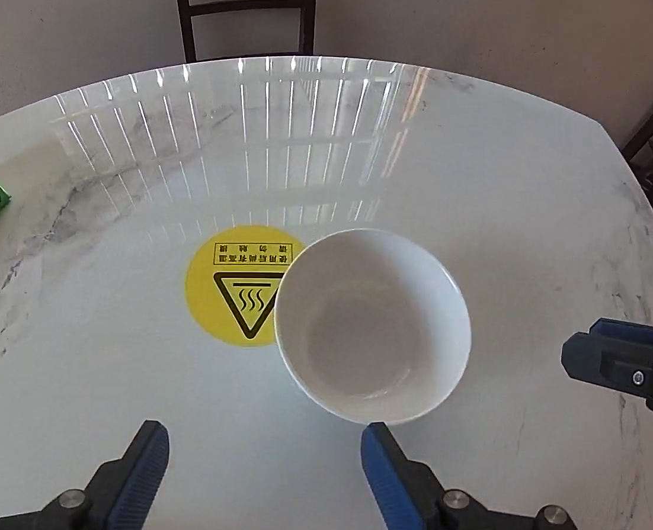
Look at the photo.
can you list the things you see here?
a white bowl, a round yellow warning sticker, a marble-look table, a dark chair, dark gripper fingers and a bit of something green at the left edge.
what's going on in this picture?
an empty white bowl sits on a shiny marble-look table, partly over a round yellow sticker, with dark gripper fingers at the edges of the view.
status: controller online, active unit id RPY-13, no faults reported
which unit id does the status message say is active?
the active unit id is RPY-13.
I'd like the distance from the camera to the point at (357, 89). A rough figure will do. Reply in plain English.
The point at (357, 89) appears at a camera distance of 16 inches.
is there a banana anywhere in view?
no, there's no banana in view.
